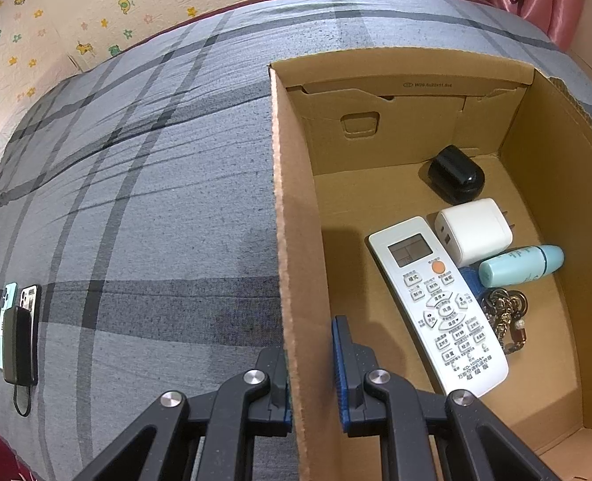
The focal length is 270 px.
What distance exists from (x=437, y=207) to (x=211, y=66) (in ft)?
1.520

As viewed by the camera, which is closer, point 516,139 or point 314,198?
point 314,198

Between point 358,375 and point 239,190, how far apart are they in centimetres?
21.3

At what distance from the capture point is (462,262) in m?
0.159

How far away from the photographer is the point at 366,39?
1.207 feet

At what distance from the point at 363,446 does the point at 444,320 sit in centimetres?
10.0

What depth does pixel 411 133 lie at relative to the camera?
20.2cm

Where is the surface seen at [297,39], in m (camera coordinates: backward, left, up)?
(-0.403, 0.005, 0.373)

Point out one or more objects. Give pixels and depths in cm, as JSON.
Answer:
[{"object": "cardboard box", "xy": [294, 214], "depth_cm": 10.6}, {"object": "black case", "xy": [455, 175], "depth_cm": 18.0}, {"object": "white remote control", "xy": [438, 307], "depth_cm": 15.2}, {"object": "pale teal tube", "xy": [522, 265], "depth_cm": 14.5}, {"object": "larger white charger", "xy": [473, 229], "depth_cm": 16.1}, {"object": "keychain", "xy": [506, 316], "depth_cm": 14.4}]

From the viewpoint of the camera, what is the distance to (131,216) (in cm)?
27.3

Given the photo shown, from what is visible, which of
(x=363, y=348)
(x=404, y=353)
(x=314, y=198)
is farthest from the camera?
(x=404, y=353)

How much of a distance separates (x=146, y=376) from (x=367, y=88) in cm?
28.2

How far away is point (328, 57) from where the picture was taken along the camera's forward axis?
0.479 ft

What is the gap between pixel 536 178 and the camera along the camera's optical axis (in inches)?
6.58

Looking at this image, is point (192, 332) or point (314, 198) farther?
point (192, 332)

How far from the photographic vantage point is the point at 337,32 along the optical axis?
15.55 inches

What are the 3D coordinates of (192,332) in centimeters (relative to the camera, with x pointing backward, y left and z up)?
(-19.6, 8.3, -7.2)

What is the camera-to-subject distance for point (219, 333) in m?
0.192
